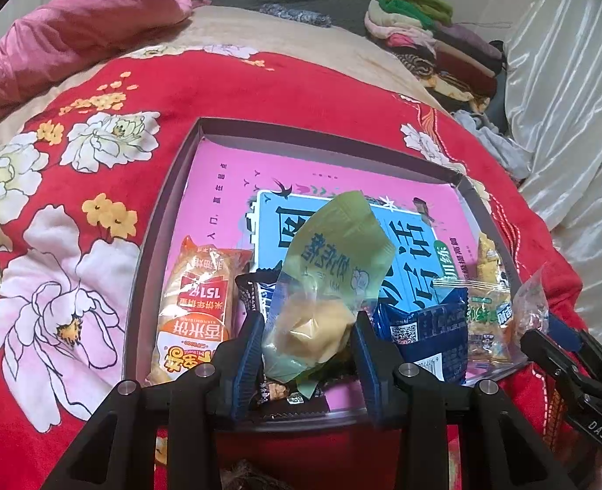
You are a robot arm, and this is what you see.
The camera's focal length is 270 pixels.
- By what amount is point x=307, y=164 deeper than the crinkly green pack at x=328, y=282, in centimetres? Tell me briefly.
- 12.9 centimeters farther.
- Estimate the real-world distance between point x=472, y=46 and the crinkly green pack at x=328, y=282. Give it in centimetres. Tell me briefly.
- It comes to 192.8 centimeters.
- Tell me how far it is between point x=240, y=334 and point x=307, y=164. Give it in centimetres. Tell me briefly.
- Straight line: 18.4 centimeters.
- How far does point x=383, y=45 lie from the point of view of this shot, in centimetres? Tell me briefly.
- Around 121.0 centimeters.
